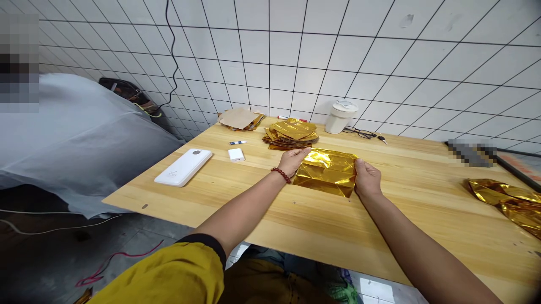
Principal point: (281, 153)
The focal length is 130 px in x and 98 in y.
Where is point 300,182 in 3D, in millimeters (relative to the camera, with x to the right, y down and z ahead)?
(52, 104, 359)

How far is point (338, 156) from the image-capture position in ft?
1.173

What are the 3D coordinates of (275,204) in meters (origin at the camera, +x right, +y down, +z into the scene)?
(-0.014, 0.160, 0.319)

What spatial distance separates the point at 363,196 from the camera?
1.039ft

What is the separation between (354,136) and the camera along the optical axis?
0.575 metres

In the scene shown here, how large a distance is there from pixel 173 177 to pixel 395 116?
0.799m

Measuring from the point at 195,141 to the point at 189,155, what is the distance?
11.5cm

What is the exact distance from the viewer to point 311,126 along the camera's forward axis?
0.554 meters

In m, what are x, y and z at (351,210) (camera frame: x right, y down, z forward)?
(0.166, 0.181, 0.317)

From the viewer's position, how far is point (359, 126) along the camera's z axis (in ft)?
2.003

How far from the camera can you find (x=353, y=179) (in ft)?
1.146

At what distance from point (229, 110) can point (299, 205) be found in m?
0.568

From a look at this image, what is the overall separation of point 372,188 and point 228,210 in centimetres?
31.4

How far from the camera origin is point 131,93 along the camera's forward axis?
2.238 feet

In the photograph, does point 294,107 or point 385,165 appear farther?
point 294,107

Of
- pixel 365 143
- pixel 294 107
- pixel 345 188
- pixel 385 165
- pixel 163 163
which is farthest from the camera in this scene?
pixel 294 107

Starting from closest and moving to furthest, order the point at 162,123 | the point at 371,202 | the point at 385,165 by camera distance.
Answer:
the point at 371,202 → the point at 385,165 → the point at 162,123

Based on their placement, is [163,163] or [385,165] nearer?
[163,163]

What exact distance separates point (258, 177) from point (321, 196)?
179 millimetres

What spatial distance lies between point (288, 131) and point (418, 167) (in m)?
0.464

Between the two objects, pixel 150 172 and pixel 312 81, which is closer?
pixel 150 172

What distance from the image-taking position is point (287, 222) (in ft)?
0.941

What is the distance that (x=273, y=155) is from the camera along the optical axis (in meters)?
0.448
